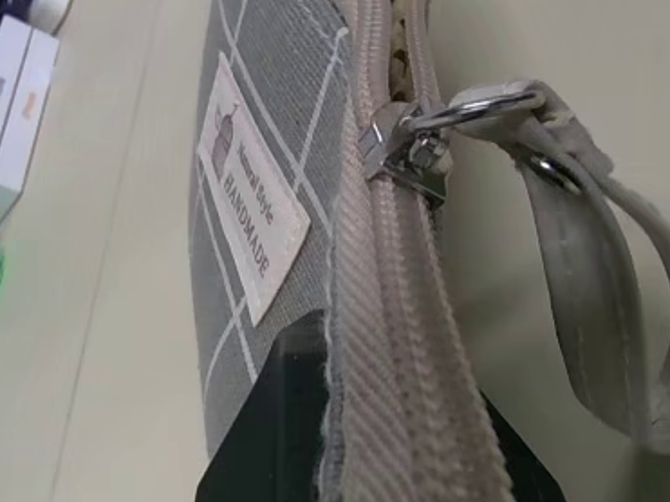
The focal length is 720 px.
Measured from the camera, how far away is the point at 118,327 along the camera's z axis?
28.6cm

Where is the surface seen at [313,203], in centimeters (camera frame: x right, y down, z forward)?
(-0.3, -0.7, 10.6)

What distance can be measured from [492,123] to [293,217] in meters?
0.048

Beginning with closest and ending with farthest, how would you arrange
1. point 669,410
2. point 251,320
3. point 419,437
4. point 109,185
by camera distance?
1. point 419,437
2. point 669,410
3. point 251,320
4. point 109,185

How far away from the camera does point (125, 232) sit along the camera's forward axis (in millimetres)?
317

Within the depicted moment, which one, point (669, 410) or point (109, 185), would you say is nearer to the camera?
point (669, 410)

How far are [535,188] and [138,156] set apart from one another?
0.958ft

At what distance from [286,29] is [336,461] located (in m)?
0.085

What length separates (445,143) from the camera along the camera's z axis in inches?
2.92

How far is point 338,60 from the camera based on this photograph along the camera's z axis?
0.102m

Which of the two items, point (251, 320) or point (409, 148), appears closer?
point (409, 148)

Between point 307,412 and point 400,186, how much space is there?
0.080 ft

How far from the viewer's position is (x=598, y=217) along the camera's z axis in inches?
3.00

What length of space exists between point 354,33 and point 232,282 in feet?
0.180

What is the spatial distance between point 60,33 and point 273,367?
0.647 metres

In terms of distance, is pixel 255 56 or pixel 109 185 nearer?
pixel 255 56

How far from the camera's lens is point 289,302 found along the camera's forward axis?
0.110 m

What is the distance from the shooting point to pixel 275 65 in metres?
0.125

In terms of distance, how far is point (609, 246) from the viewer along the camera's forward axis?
0.079 metres

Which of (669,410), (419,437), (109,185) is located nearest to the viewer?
(419,437)

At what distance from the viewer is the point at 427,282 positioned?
0.066 meters

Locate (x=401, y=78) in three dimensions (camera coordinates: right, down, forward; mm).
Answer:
(8, -22, 92)

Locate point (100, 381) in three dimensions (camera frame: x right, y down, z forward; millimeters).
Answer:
(-96, 54, 284)
